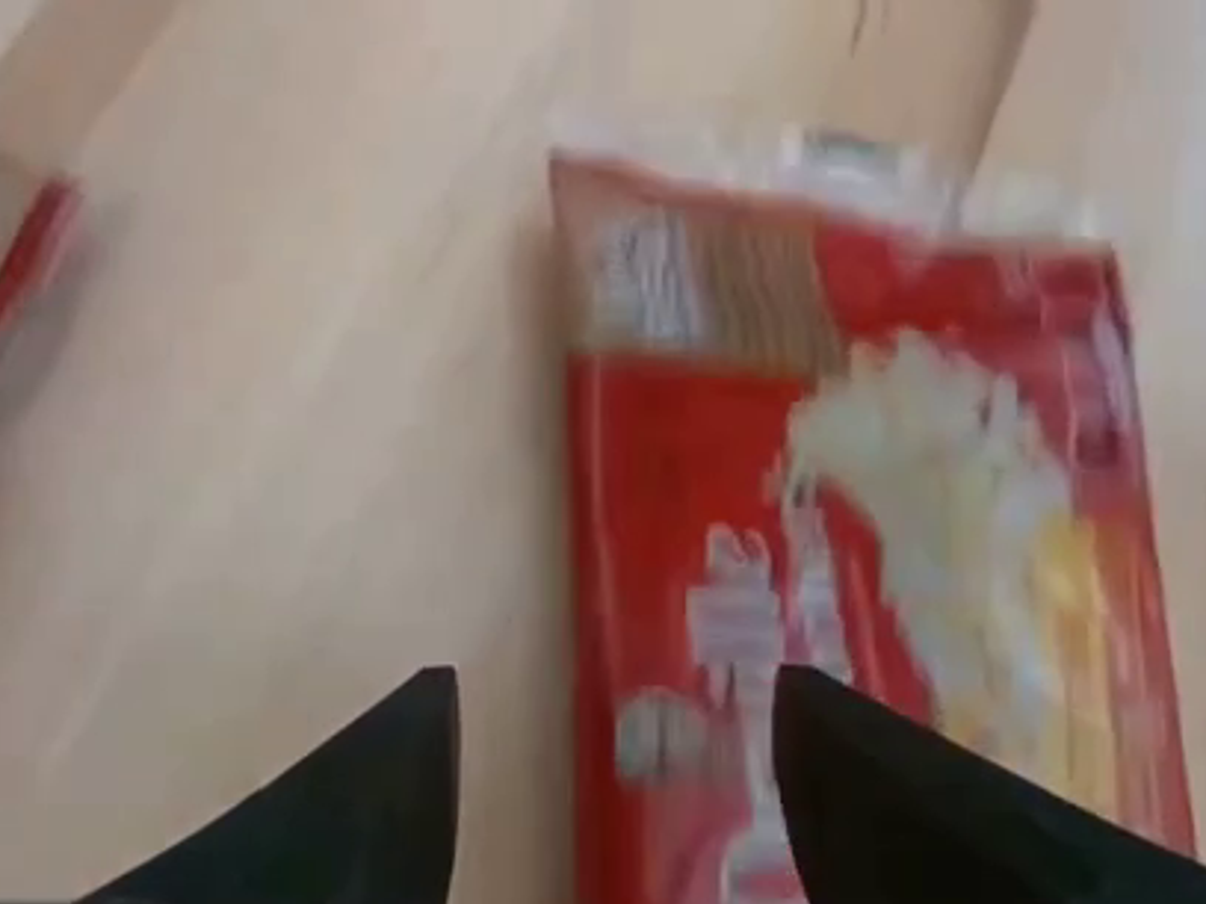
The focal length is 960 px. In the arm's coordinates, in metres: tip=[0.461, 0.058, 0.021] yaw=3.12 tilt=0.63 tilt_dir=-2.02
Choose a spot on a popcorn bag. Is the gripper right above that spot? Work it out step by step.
Popcorn bag: at (861, 477)
Going straight down, the gripper lands at: (594, 703)
Error right in the picture ≈ 0.039 m
Error up in the picture ≈ 0.031 m
Picture right, in the arm's axes = (cos(yaw), sin(yaw)) = (cos(3.12), sin(3.12)) = (-1.000, 0.022)
Picture up, in the arm's axes = (-sin(yaw), cos(yaw)) = (-0.022, -1.000)
Move = error right × picture right + error up × picture up = 0.039 × (-1.000, 0.022) + 0.031 × (-0.022, -1.000) = (-0.040, -0.030) m
Target = tip + move = (0.461, 0.058) + (-0.040, -0.030) = (0.421, 0.028) m
Distance to move = √((-0.040)² + (-0.030)²) = 0.050 m
Lined up (within 0.02 m)? 0.050 ≥ 0.02, so no
